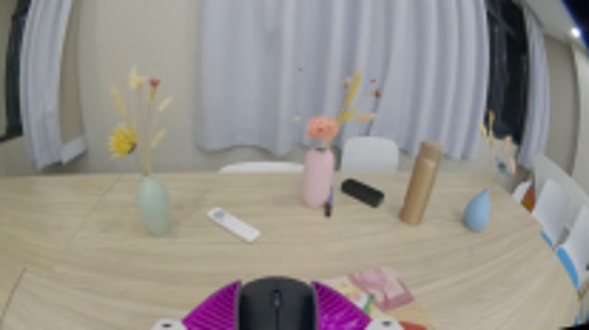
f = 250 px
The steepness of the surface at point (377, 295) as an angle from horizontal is 0°.
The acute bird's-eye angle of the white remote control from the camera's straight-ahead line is 57°.
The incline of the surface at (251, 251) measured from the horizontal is 0°.
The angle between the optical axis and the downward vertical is 67°.
